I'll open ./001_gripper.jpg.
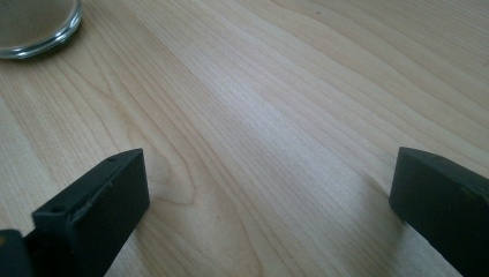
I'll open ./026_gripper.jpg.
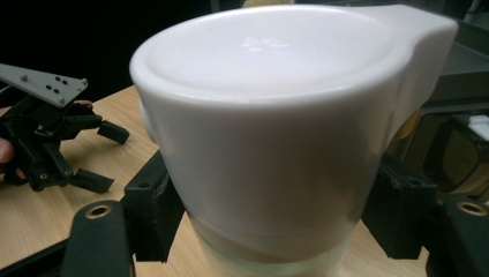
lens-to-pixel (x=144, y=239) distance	7.0 centimetres
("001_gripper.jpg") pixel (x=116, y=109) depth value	14.9 centimetres
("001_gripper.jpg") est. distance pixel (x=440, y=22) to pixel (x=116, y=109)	23.8 centimetres
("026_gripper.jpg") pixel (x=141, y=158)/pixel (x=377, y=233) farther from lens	pixel (x=141, y=158)
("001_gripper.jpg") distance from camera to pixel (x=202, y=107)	15.0 centimetres
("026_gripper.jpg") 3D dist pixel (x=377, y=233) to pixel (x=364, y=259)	14.9 centimetres
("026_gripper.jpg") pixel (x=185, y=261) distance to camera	21.0 centimetres
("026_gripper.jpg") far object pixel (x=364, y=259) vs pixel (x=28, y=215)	pixel (x=28, y=215)
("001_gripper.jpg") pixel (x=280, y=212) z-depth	12.2 centimetres
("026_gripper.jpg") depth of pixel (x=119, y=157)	31.8 centimetres
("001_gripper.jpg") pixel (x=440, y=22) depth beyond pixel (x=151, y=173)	5.6 centimetres
